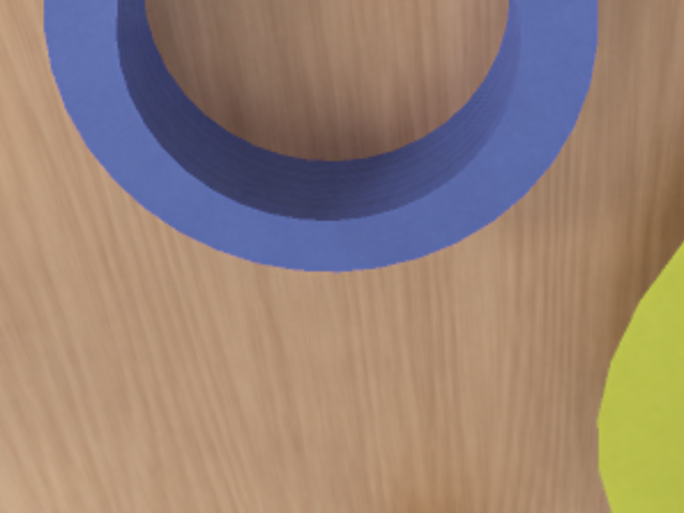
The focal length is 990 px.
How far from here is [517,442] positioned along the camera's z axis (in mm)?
281

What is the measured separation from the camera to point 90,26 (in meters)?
0.18

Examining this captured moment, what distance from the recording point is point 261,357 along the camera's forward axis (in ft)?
0.87

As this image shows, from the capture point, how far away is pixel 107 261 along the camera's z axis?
248mm

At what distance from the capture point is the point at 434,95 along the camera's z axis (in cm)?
21.6
